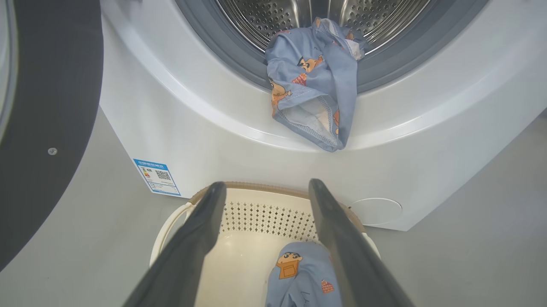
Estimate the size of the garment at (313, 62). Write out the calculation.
Actual size ≈ 16.3 cm
Endpoints: (298, 133), (323, 18)
Size in the image = √((323 - 298)² + (133 - 18)²) = 118 px
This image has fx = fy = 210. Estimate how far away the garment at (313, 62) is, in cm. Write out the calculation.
Depth = focal length · actual size / size in the image = 210 · 16.3 / 118 = 29.0 cm
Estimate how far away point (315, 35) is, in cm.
28.7
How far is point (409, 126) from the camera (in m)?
0.284
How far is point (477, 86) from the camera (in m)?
0.236
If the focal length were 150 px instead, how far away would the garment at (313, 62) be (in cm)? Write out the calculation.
Depth = focal length · actual size / size in the image = 150 · 16.3 / 118 = 20.7 cm
